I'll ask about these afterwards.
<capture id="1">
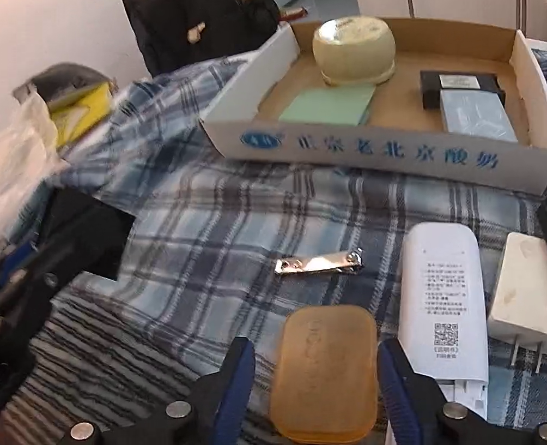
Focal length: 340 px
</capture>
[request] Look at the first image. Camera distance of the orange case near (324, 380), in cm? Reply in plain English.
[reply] That's 11.3cm.
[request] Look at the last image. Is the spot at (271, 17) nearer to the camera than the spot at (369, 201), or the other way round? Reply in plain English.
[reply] That's the spot at (369, 201).
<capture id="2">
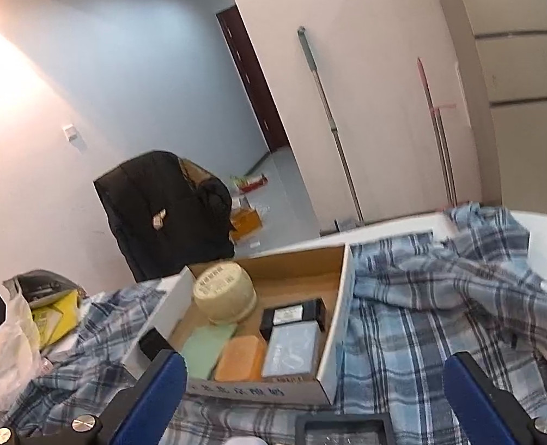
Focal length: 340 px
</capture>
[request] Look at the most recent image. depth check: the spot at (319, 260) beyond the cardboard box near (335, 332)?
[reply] Yes.
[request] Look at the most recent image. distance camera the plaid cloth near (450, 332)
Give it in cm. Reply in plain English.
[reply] About 25.5cm.
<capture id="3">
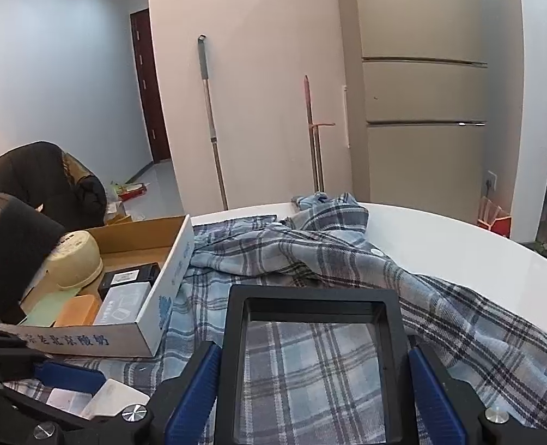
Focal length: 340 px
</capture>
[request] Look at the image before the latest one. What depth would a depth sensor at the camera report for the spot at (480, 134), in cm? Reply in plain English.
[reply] About 121.8cm from the camera.
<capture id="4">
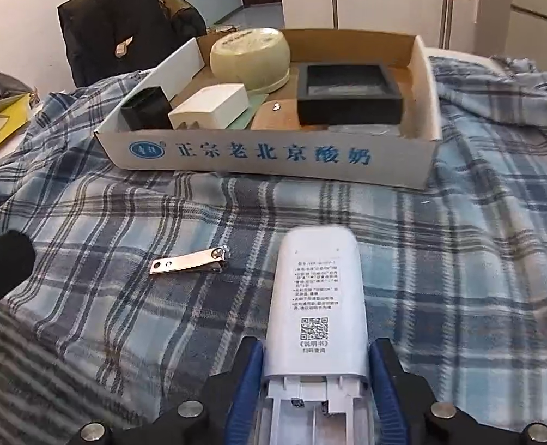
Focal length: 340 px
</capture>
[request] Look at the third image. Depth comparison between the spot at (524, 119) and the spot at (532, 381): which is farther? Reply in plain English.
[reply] The spot at (524, 119) is farther.
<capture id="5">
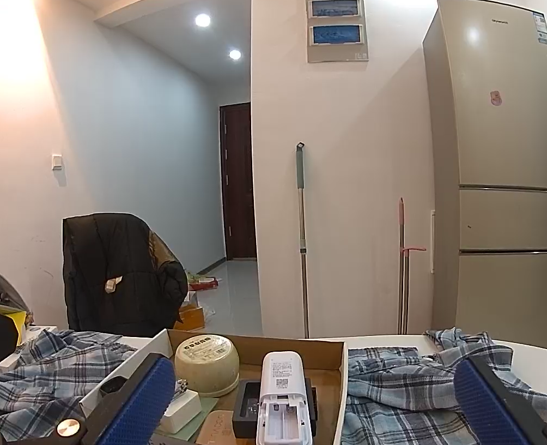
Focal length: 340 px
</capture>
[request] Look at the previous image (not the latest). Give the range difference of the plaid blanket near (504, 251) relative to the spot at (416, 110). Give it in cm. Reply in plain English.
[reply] Looks like -8.4cm.
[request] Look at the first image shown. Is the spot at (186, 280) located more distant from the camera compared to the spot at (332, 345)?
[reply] Yes.
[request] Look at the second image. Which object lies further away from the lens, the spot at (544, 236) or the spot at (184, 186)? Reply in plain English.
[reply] My answer is the spot at (184, 186).
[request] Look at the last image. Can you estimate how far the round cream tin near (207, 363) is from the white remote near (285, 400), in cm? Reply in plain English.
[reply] That's roughly 10.8cm.
